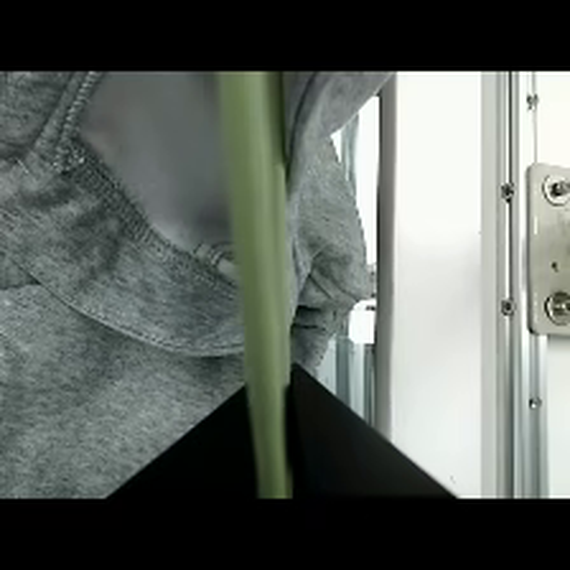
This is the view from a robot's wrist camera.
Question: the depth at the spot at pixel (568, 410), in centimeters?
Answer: Around 36.6 cm.

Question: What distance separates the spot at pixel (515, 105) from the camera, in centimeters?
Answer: It's about 36.5 cm away.

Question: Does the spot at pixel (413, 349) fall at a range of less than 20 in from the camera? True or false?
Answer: True

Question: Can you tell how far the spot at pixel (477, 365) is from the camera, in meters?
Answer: It's roughly 0.346 m from the lens.

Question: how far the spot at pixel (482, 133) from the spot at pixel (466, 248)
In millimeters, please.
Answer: approx 70 mm

